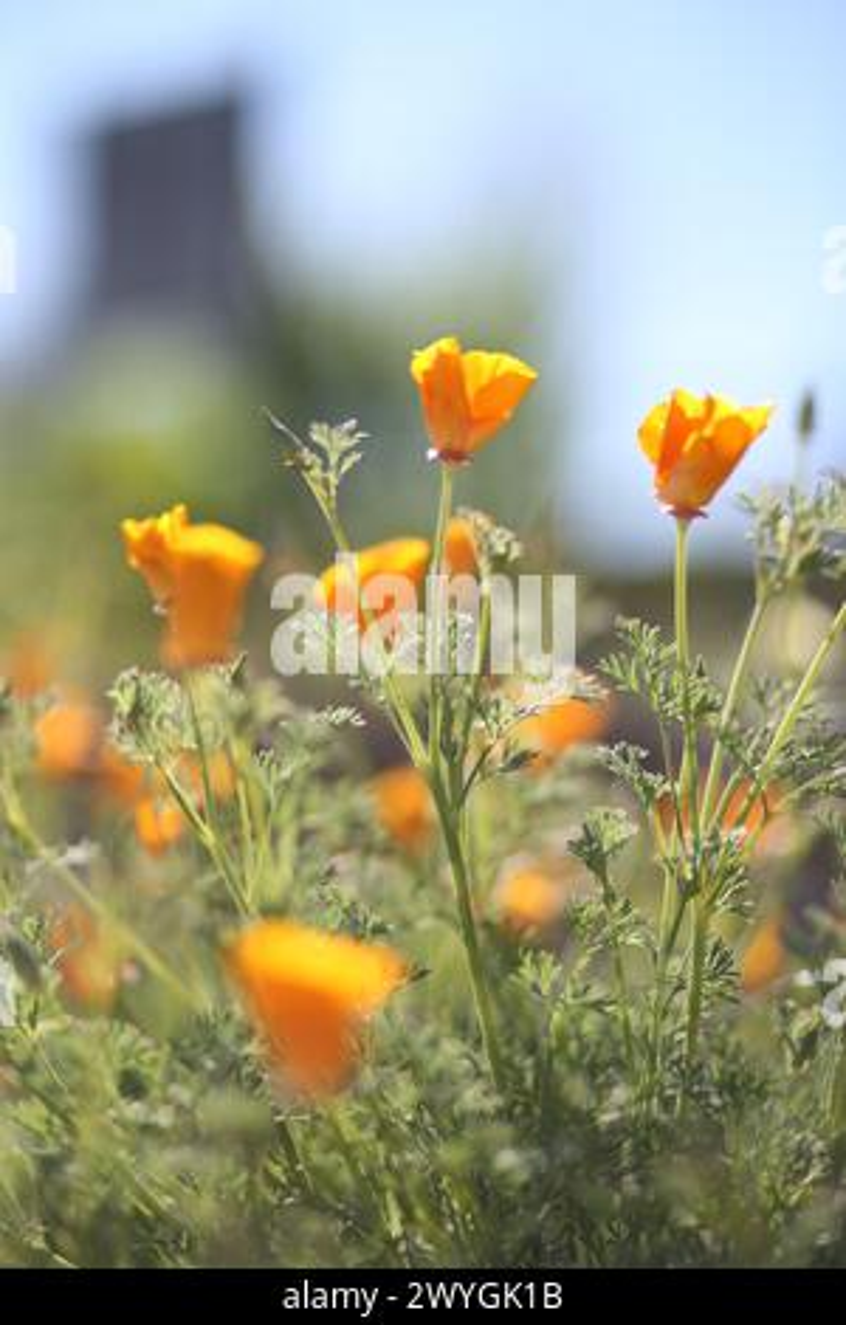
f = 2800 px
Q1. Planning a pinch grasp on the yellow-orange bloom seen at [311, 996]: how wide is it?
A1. approx. 4.6 centimetres

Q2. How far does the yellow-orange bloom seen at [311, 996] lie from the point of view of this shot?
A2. approx. 71.3 centimetres

